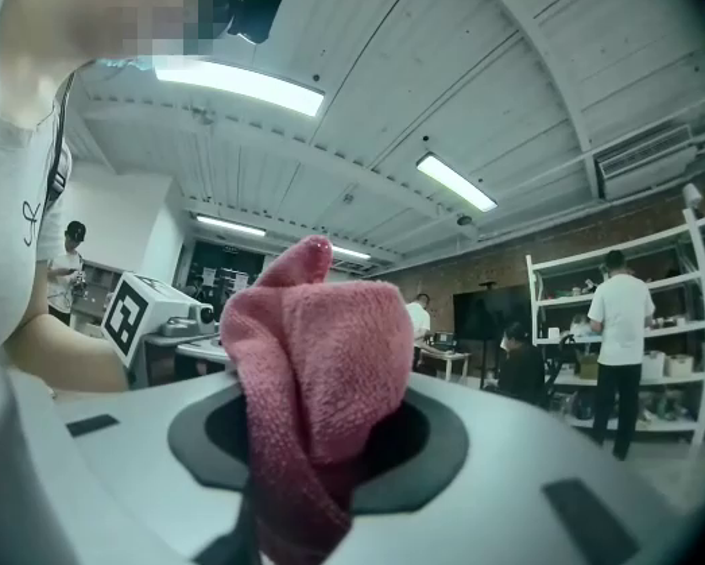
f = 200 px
In this image, the depth of the spot at pixel column 445, row 124 is roughly 1.53 m.
In this image, the depth of the spot at pixel column 287, row 175 is roughly 2.38 m.
In this image, the depth of the spot at pixel column 438, row 212 is roughly 2.89 m.
